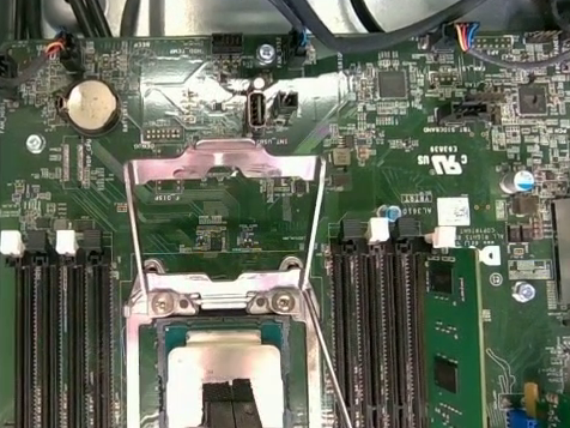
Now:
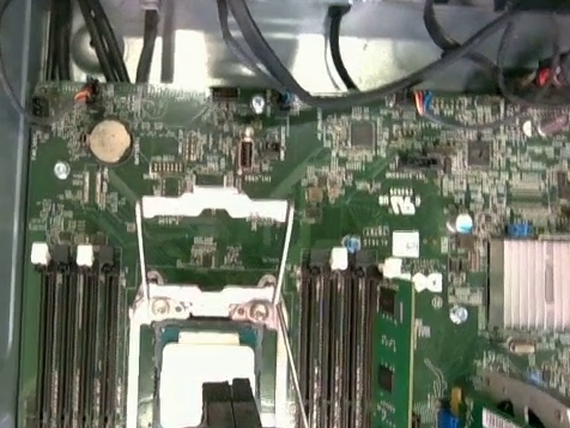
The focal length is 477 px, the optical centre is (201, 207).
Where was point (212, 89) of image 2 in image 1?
[212, 37]
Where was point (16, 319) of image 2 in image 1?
out of view
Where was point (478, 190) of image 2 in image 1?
[535, 142]
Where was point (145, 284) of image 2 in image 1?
[142, 275]
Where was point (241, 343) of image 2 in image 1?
[263, 341]
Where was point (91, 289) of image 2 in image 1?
[77, 284]
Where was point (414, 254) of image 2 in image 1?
[465, 223]
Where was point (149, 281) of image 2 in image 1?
[146, 271]
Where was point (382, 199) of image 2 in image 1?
[421, 159]
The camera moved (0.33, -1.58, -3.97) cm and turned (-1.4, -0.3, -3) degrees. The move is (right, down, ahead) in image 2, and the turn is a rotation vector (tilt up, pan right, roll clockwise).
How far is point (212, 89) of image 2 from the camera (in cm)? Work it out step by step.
Match in image 1: (212, 37)
Lens distortion: small
Without the rotation = (212, 37) rotated by (1.4, 0.3, 3) degrees = (224, 25)
Shift in y = 25 - 89 = -64 px
Pixels from centre = 25 - 207 = -182 px
Depth = (focal length × move down - pixels from centre × move ahead) / shift = (477 × (-1.58) - (-182) × (-3.97)) / (-64) = (-753.66 - 722.54) / (-64) = -1476.2 / (-64) = 23.1 cm
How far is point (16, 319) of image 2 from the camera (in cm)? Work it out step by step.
Match in image 1: out of view, so can't triangulate
Estimated depth ≈ 22.3 cm
